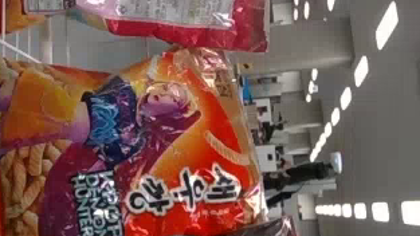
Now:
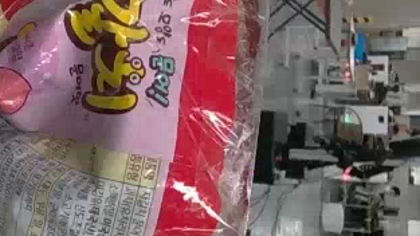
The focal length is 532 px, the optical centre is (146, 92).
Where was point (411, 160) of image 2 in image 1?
[306, 184]
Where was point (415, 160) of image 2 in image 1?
[309, 183]
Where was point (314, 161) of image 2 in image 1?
hidden
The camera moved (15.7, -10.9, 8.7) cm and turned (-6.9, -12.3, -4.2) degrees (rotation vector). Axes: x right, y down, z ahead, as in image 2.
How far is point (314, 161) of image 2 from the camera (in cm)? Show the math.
Same point in image 1: hidden, so can't triangulate
Estimated depth ≈ 420.6 cm
